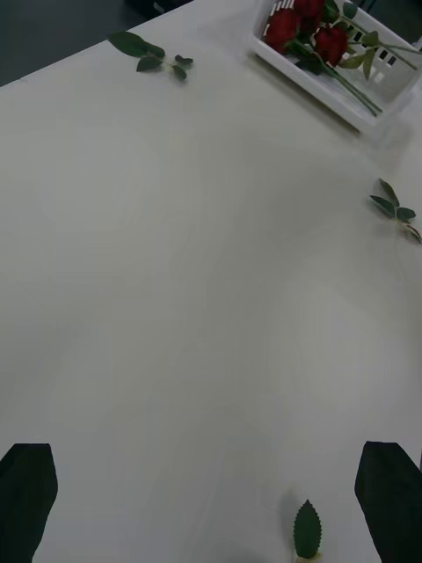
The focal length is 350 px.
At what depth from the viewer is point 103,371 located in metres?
0.343

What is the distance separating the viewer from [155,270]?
41.7 cm

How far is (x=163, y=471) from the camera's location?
1.046ft

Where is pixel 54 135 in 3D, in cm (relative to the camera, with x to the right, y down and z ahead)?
(-21.1, -19.9, 46.5)

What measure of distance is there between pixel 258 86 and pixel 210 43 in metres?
0.142

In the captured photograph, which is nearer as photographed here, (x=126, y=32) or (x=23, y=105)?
(x=23, y=105)

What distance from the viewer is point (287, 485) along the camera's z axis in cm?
34.8

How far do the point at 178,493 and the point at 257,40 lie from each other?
31.81 inches

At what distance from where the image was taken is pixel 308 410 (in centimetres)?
39.4

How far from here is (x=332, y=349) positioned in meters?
0.446

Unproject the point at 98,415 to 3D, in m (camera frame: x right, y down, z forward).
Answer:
(-0.104, 0.126, 0.323)

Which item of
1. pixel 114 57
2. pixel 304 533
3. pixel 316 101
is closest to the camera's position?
pixel 304 533

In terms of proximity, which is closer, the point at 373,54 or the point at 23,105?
the point at 23,105

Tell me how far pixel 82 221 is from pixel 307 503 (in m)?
0.388

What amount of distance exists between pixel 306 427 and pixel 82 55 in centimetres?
64.8

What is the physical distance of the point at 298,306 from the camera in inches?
18.13

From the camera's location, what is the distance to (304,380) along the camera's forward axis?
41.1 cm

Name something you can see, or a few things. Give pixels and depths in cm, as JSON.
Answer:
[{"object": "single leaf", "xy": [308, 529], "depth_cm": 31.8}]
